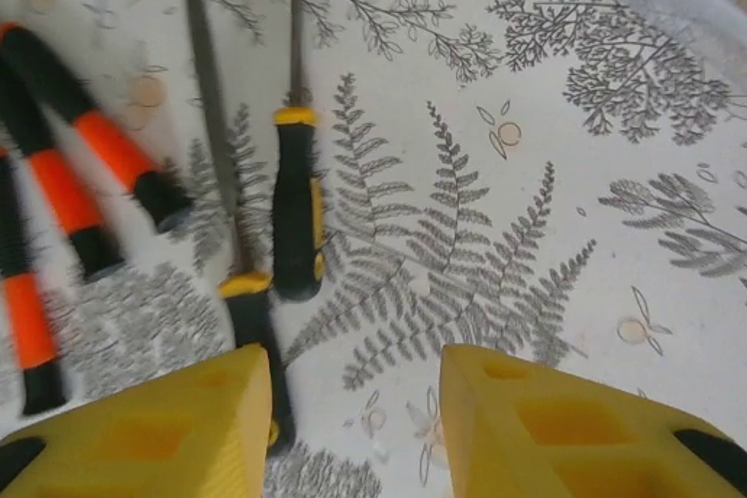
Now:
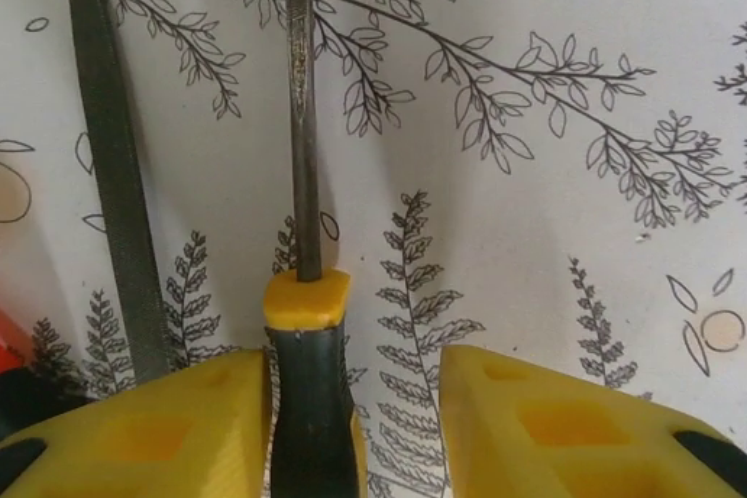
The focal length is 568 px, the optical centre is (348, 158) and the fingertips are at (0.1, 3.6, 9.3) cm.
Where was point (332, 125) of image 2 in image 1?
[306, 45]
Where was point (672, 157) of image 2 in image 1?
[470, 46]
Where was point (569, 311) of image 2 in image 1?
[429, 130]
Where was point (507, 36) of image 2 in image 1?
out of view
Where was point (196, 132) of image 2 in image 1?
[242, 54]
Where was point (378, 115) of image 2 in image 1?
[327, 38]
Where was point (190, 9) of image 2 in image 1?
out of view
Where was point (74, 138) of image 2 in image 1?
[187, 62]
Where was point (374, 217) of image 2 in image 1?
[328, 88]
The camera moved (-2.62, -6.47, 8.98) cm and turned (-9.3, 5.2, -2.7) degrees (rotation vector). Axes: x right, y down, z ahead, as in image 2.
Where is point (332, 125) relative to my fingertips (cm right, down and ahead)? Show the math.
Match in image 1: (306, 45)
Lens distortion: small
With the camera's turn undone = (306, 45) rotated by (9.3, -5.2, 2.7) degrees = (258, -60)
Shift in y = -60 − 125 = -185 px
Pixels from centre = -60 − 158 = -218 px
Depth = (focal length × move down − pixels from centre × move ahead) ÷ shift = (568 × (-6.47) − (-218) × 8.98) ÷ (-185) = (-3674.96 − (-1957.64)) ÷ (-185) = -1717.32 ÷ (-185) = 9.3 cm
Right of the camera = (x − centre x) × depth ÷ focal length = (332 − 348) × 9.3 ÷ 568 = -0.3 cm
Down from the camera = (y − centre y) × depth ÷ focal length = (125 − 158) × 9.3 ÷ 568 = -0.5 cm
Offset = (right, down, depth) − fingertips = (-0.3, -0.5, 9.3) − (0.1, 3.6, 9.3) = (-0.4, -4.1, 0.0) cm
Would the fingertips close on that exact spot? no
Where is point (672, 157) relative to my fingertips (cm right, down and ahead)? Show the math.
Match in image 1: (470, 46)
Lens distortion: small
With the camera's turn undone = (470, 46) rotated by (9.3, -5.2, 2.7) degrees = (429, -46)
Shift in x = 429 − 672 = -243 px
Pixels from centre = 429 − 348 = 81 px
Depth = (focal length × move right − pixels from centre × move ahead) ÷ shift = (568 × (-2.62) − 81 × 8.98) ÷ (-243) = (-1488.16 − 727.38) ÷ (-243) = -2215.54 ÷ (-243) = 9.1 cm
Right of the camera = (x − centre x) × depth ÷ focal length = (672 − 348) × 9.1 ÷ 568 = 5.2 cm
Down from the camera = (y − centre y) × depth ÷ focal length = (157 − 158) × 9.1 ÷ 568 = 0.0 cm
Offset = (right, down, depth) − fingertips = (5.2, 0.0, 9.1) − (0.1, 3.6, 9.3) = (5.1, -3.6, -0.2) cm
Would the fingertips close on that exact spot? no
